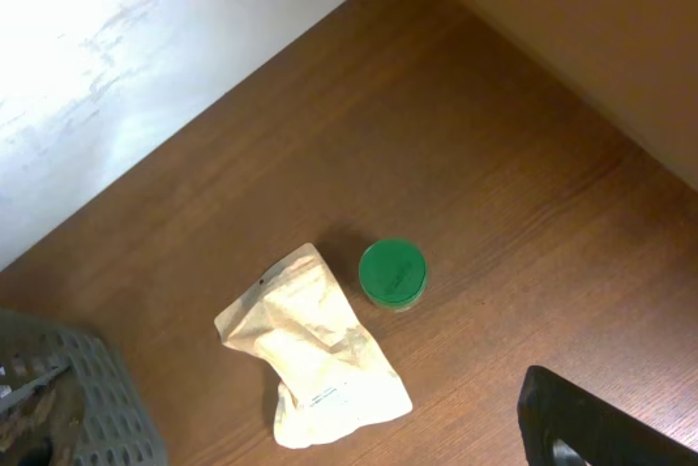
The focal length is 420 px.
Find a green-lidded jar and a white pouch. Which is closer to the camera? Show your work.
Green-lidded jar: at (393, 265), depth ≈ 41.6 cm
White pouch: at (288, 321), depth ≈ 47.1 cm
Comparison: 41.6 < 47.1
Closer to the camera: green-lidded jar
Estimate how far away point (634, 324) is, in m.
0.427
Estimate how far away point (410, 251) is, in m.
0.415
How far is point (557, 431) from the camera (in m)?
0.079
